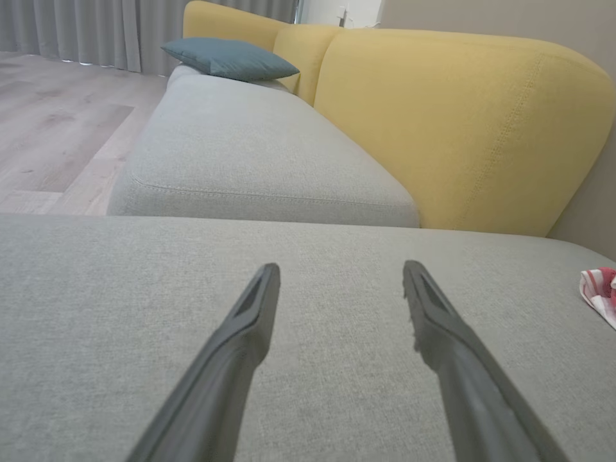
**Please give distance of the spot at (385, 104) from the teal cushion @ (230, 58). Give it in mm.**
885 mm

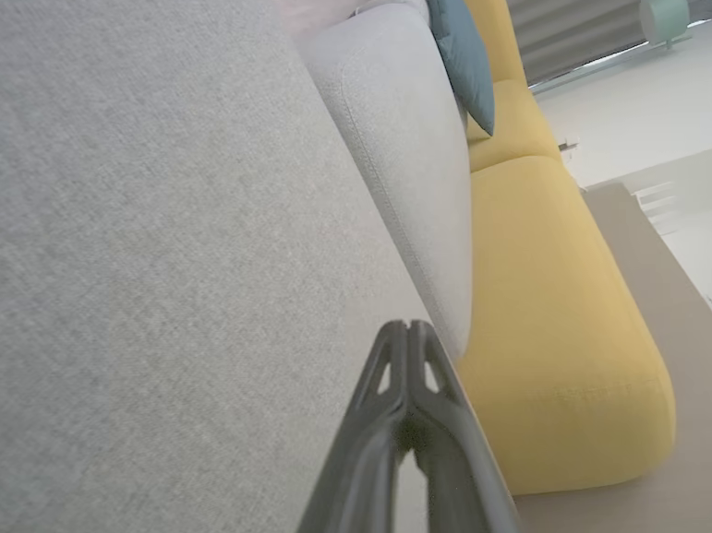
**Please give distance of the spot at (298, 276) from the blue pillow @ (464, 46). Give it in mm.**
1604 mm

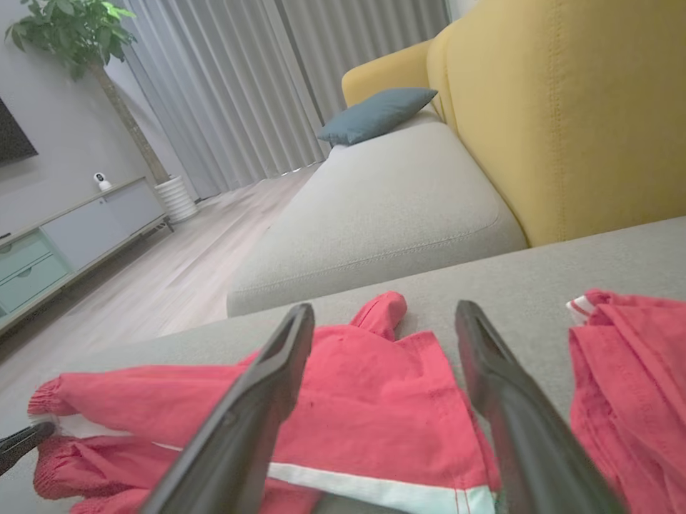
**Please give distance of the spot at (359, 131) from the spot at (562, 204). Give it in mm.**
1229 mm

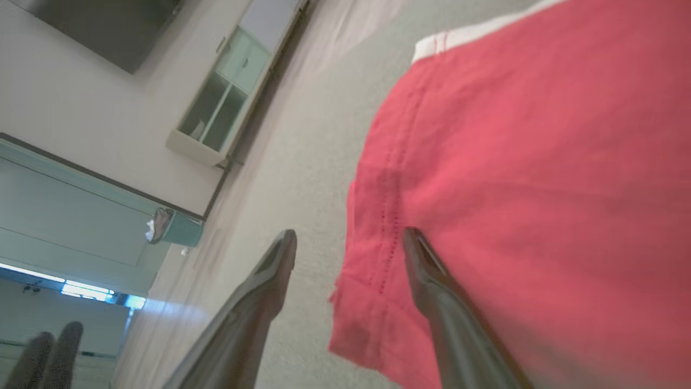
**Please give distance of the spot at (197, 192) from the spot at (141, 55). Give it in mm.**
1004 mm

